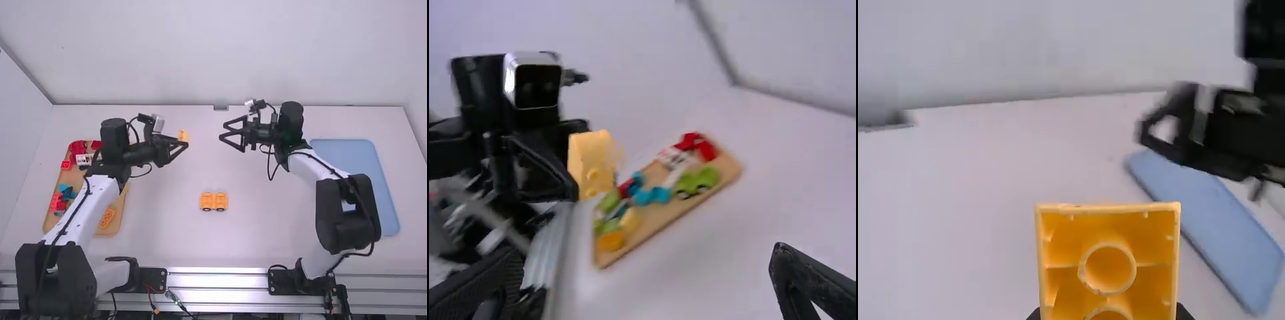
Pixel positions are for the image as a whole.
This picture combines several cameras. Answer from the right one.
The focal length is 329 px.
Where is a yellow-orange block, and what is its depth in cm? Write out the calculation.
Position in the image: (1108, 297)
Endpoints: (1040, 298), (1177, 296)
Apparent span = sqrt((1177 - 1040)^2 + (298 - 296)^2) = 137 px
Physical span ≈ 3.3 cm
Distance from the camera = focal length * physical span / apparent span = 329 * 3.3 / 137 = 7.9 cm
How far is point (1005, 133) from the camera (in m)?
0.515
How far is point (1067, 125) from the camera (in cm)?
62.1
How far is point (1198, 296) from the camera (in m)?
0.534
